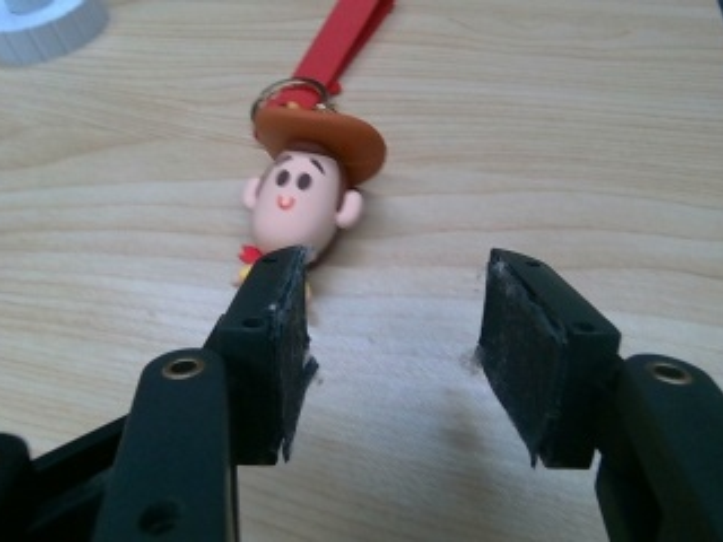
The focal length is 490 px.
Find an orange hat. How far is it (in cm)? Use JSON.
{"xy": [292, 129], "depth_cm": 14.4}
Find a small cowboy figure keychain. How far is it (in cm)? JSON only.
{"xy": [326, 147], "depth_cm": 14.5}
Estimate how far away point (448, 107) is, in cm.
18.9
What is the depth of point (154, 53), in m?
0.219
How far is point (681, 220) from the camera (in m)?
0.153
